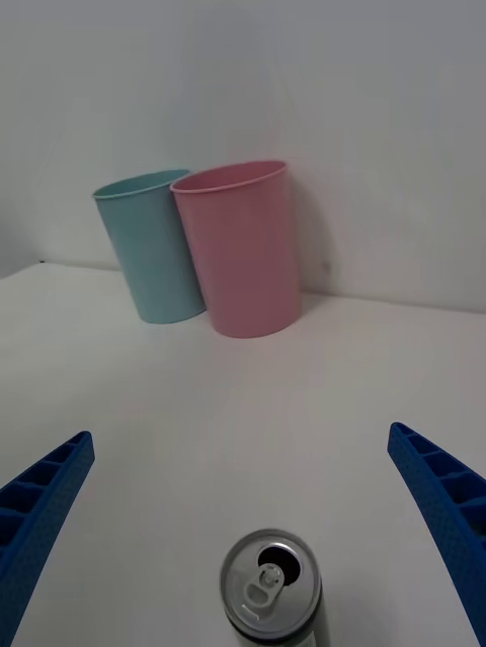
- what is distance of the spot at column 308, row 233 to the camera
- around 62.2 cm
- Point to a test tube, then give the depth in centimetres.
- not in the image
- Verify: the spot at column 263, row 66 has smaller depth from the camera than the spot at column 310, row 525. Yes or no?
- no
- Find a can. Give the pixel, then the depth in centimetres.
- column 270, row 592, 19.5 cm
